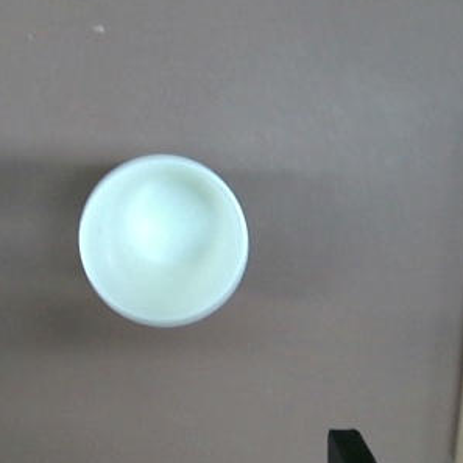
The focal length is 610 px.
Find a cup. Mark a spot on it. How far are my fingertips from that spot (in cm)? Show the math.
Where the fingertips would meet: pixel (149, 440), depth ≈ 16.4 cm
Cup: pixel (162, 229), depth ≈ 34.7 cm
Forward = object depth - fingertip depth = 34.7 - 16.4 = 18.3 cm
Right of the fingertips ≈ -0.4 cm
Down from the fingertips ≈ -5.4 cm
Total distance = √(forward² + right² + down²) = √(18.3² + (-0.4)² + (-5.4)²) = 19.1 cm
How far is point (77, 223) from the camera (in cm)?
35.2
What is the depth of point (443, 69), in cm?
33.7
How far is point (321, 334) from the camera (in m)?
0.355
